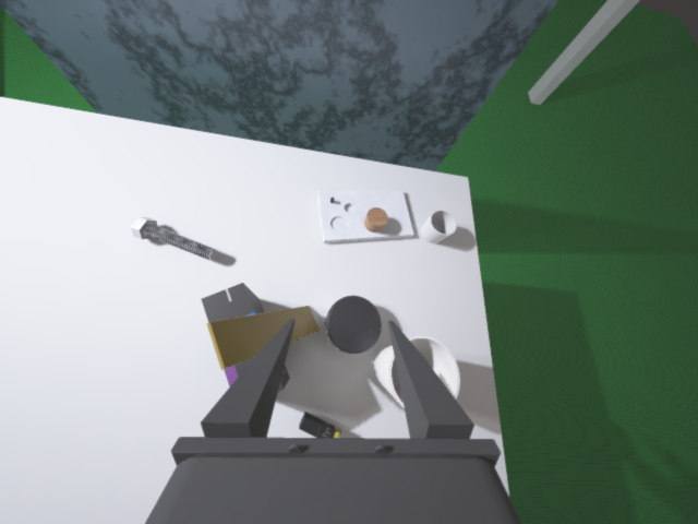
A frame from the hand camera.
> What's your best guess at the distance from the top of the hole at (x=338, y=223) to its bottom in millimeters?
3 mm.
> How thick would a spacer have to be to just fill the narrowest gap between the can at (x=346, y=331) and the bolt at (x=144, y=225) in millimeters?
198 mm.
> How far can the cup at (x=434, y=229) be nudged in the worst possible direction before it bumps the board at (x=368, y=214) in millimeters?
21 mm.
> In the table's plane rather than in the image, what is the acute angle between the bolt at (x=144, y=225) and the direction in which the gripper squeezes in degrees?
19 degrees.
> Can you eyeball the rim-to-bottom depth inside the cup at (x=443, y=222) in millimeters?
40 mm.
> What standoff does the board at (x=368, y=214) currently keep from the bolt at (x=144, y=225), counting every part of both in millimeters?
169 mm.
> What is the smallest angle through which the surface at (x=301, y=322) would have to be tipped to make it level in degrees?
58 degrees.
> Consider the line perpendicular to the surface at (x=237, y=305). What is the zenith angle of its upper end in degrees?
0 degrees.
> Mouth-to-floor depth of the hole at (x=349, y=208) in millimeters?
7 mm.
